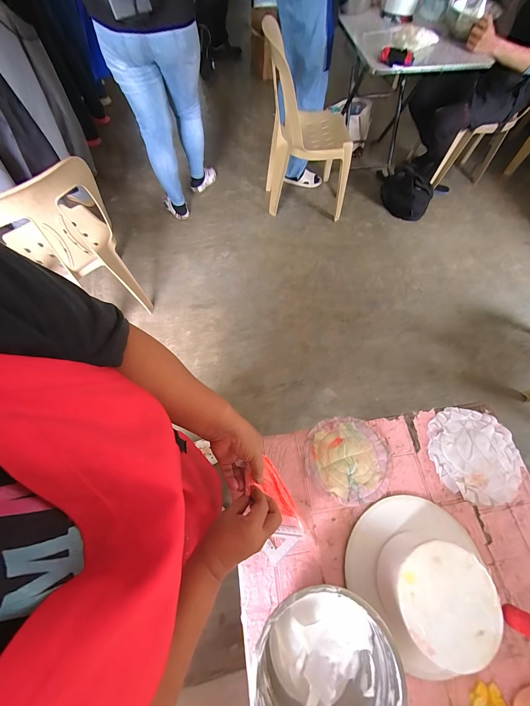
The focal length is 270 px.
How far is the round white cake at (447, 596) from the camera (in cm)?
42.7
